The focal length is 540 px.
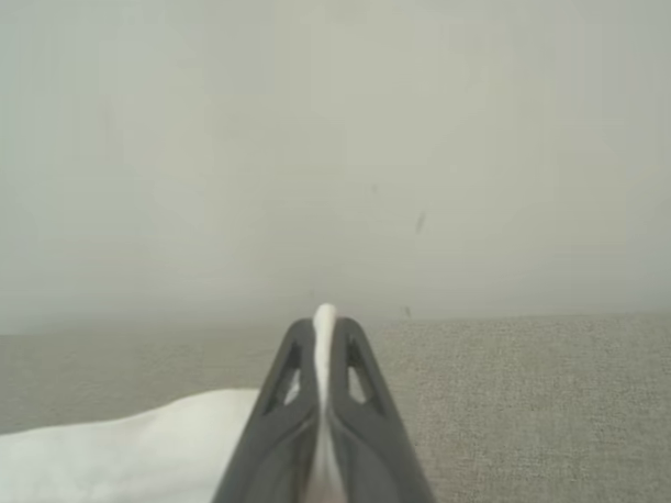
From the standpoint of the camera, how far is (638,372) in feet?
0.757

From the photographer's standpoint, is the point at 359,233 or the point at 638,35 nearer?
the point at 638,35

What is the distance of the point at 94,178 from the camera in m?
0.510

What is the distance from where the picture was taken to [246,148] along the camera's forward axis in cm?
45.0

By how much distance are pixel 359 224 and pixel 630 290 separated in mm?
215

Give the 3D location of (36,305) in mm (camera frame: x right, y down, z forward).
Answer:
(-340, 62, 612)

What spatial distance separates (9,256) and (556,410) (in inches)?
23.05

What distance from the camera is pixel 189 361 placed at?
1.085 feet

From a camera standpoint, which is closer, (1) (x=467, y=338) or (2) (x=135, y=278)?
(1) (x=467, y=338)

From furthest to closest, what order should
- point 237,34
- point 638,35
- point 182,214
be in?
point 182,214 → point 237,34 → point 638,35

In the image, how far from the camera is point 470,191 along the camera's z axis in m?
0.410

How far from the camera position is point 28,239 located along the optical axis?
1.871ft

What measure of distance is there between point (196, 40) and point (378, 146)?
0.156m

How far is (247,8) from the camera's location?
15.79 inches

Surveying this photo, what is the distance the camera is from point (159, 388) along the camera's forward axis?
307mm

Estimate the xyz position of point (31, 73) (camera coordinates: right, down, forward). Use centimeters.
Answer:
(-25.8, -15.0, 47.9)

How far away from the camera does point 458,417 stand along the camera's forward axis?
0.230m

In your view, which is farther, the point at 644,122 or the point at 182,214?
the point at 182,214

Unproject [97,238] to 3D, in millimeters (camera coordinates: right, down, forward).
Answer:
(-236, -12, 541)

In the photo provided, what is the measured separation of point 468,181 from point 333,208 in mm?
110

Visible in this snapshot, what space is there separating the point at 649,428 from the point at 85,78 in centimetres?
47.2

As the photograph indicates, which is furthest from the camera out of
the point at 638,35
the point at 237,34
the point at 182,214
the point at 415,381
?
the point at 182,214

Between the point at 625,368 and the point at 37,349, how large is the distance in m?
0.394
